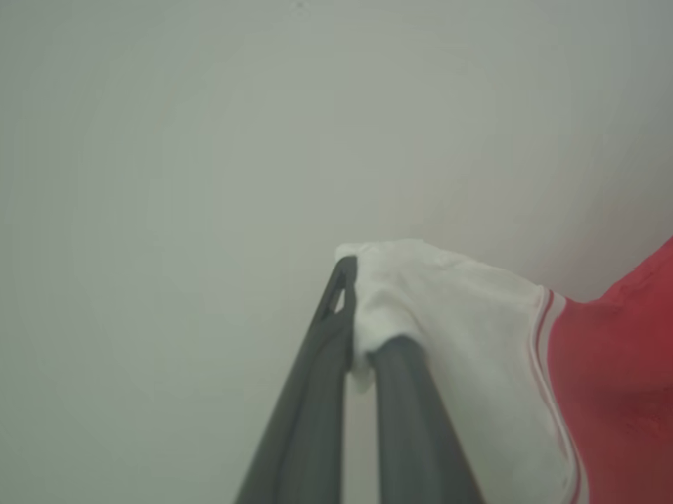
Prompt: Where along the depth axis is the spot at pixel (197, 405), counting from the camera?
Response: 38.2 cm

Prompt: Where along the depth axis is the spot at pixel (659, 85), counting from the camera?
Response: 33.1 cm

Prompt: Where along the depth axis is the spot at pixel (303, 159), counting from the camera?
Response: 34.1 cm

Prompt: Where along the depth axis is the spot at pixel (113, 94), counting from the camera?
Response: 31.4 cm

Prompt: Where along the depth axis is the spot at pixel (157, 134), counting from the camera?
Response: 32.4 cm

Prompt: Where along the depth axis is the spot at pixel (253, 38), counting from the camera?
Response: 31.5 cm

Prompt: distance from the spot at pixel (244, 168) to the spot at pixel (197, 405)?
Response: 25.4 cm

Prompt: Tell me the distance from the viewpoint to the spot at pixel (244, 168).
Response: 33.7 cm

